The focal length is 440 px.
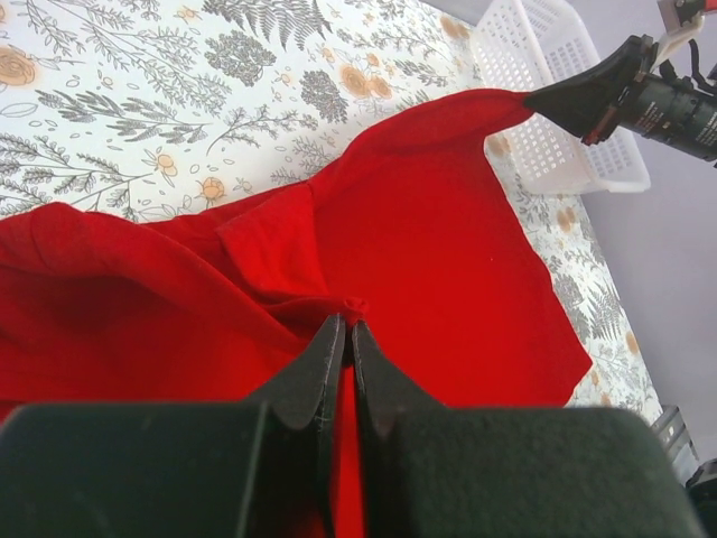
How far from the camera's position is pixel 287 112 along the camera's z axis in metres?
0.407

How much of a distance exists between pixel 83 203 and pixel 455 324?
0.347 metres

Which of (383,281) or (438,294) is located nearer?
(383,281)

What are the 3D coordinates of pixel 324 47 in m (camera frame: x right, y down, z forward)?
(-0.027, -0.243, 0.470)

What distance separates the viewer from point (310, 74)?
444 mm

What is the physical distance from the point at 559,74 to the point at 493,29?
0.221 m

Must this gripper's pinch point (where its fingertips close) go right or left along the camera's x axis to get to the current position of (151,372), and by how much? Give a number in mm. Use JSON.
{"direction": "left", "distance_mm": 115}

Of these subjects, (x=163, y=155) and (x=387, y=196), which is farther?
(x=387, y=196)

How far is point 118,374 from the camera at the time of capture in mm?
246

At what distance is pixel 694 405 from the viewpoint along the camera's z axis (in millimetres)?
734

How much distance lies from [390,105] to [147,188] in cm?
31.3

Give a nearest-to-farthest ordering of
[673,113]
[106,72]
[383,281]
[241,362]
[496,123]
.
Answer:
[241,362]
[106,72]
[383,281]
[673,113]
[496,123]

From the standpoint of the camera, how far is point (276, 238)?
272 mm

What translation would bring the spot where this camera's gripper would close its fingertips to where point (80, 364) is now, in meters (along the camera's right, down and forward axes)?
(-0.145, 0.032, 0.087)

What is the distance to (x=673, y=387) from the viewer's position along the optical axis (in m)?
0.749

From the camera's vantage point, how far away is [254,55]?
40.5cm

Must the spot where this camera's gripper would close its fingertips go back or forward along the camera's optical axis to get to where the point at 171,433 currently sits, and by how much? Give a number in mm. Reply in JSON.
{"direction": "back", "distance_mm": 118}

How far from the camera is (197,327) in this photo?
27.7 cm

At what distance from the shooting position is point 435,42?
0.630 meters

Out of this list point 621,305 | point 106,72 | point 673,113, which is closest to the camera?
point 106,72

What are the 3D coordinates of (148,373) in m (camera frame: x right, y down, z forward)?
(-0.118, 0.059, 0.256)

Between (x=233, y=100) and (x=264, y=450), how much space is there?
0.387 metres

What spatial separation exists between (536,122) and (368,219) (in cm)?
34.7

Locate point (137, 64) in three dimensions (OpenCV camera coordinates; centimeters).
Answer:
(-16.0, -15.7, 32.7)

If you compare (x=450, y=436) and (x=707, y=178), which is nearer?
(x=450, y=436)

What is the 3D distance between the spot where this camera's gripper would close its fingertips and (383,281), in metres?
0.265

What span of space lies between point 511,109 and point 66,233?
1.587 ft
